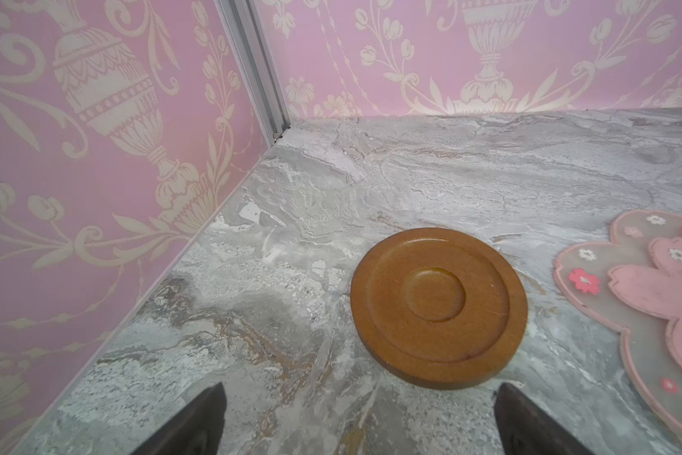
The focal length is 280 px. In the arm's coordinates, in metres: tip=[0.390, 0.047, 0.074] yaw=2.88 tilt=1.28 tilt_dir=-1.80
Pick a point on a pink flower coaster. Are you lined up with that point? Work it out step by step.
Pink flower coaster: pixel (678, 298)
Spot straight below the gripper: (372, 449)
Error right in the picture ≈ 0.186 m
Error up in the picture ≈ 0.062 m
Picture right, in the arm's axes = (cos(yaw), sin(yaw)) = (cos(2.88), sin(2.88)) = (-0.966, 0.259)
Picture up, in the arm's axes = (-sin(yaw), cos(yaw)) = (-0.259, -0.966)
Move = error right × picture right + error up × picture up = 0.186 × (-0.966, 0.259) + 0.062 × (-0.259, -0.966) = (-0.196, -0.012) m
Goal = tip + move = (0.390, 0.047) + (-0.196, -0.012) = (0.194, 0.035) m
Length of the move = √((-0.196)² + (-0.012)²) = 0.196 m
Lined up (within 0.02 m)? 0.196 ≥ 0.02, so no
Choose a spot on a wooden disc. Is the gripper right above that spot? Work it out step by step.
Wooden disc: pixel (438, 293)
Spot straight below the gripper: (372, 449)
Error right in the picture ≈ 0.048 m
Error up in the picture ≈ 0.079 m
Picture right, in the arm's axes = (cos(yaw), sin(yaw)) = (cos(2.88), sin(2.88)) = (-0.966, 0.259)
Picture up, in the arm's axes = (-sin(yaw), cos(yaw)) = (-0.259, -0.966)
Move = error right × picture right + error up × picture up = 0.048 × (-0.966, 0.259) + 0.079 × (-0.259, -0.966) = (-0.067, -0.064) m
Goal = tip + move = (0.390, 0.047) + (-0.067, -0.064) = (0.323, -0.017) m
Length of the move = √((-0.067)² + (-0.064)²) = 0.093 m
Lined up (within 0.02 m)? 0.093 ≥ 0.02, so no
